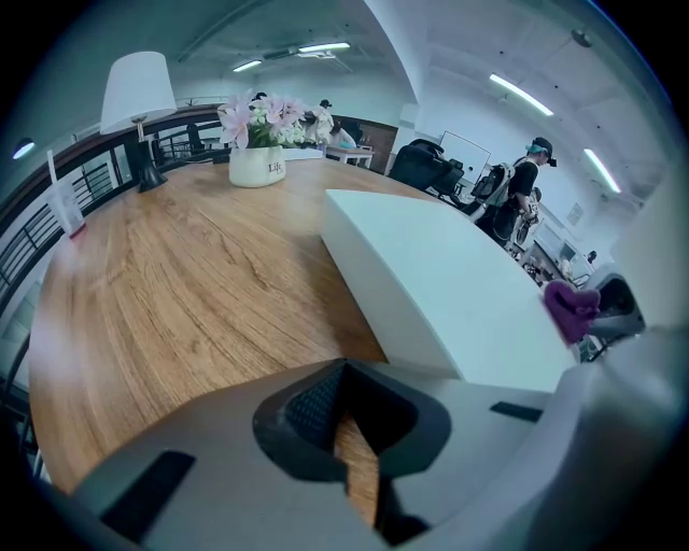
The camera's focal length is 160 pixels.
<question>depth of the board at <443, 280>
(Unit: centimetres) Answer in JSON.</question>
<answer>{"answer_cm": 11}</answer>
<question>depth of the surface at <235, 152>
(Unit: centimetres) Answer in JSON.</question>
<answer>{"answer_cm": 23}</answer>
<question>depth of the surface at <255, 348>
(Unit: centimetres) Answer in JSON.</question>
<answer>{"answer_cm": 10}</answer>
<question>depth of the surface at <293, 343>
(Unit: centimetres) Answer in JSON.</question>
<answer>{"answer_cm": 11}</answer>
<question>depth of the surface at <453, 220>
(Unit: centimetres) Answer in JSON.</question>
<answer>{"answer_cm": 18}</answer>
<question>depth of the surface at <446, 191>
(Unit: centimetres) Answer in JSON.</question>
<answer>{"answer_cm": 258}</answer>
